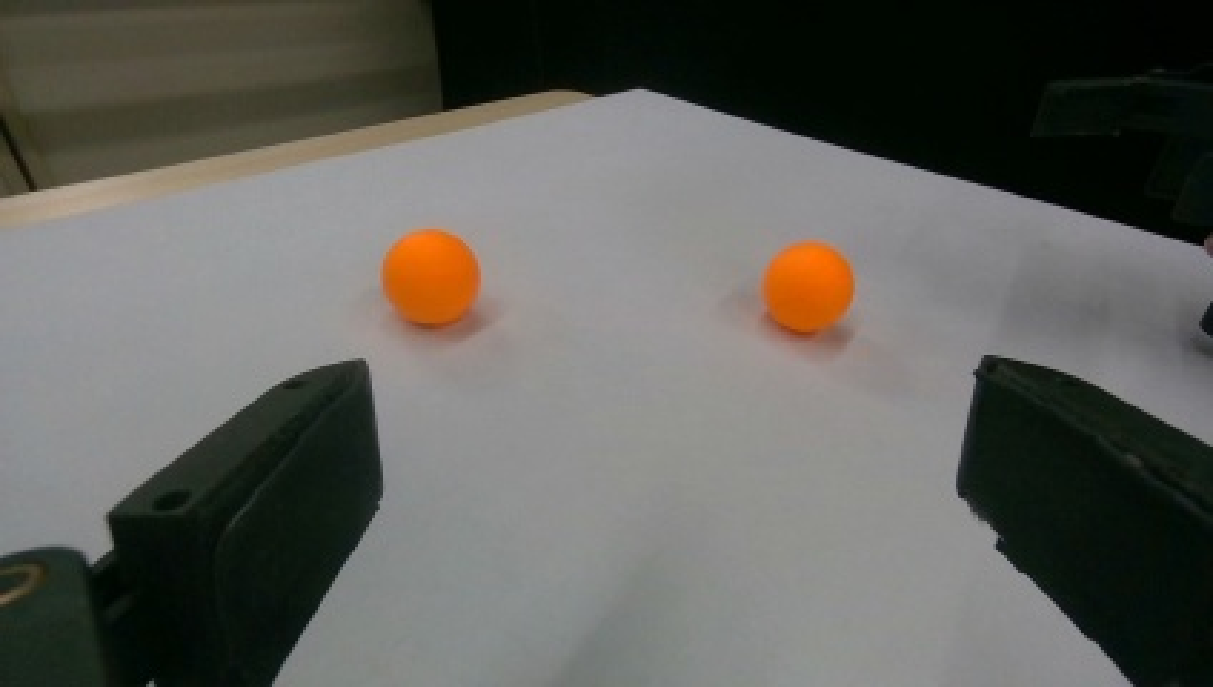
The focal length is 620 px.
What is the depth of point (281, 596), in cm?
6.6
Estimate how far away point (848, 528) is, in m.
0.200
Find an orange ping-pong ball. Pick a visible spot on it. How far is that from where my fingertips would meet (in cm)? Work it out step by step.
Where the fingertips would meet: at (659, 385), depth ≈ 11.4 cm
Orange ping-pong ball: at (430, 270), depth ≈ 24.8 cm
Ahead = object depth − fingertip depth = 24.8 − 11.4 = 13.4 cm
Right of the fingertips ≈ -8.0 cm
Down from the fingertips ≈ -3.7 cm
Straight-line distance = √(ahead² + right² + down²) = √(13.4² + (-8.0)² + (-3.7)²) = 16.0 cm
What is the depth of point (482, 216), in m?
0.357
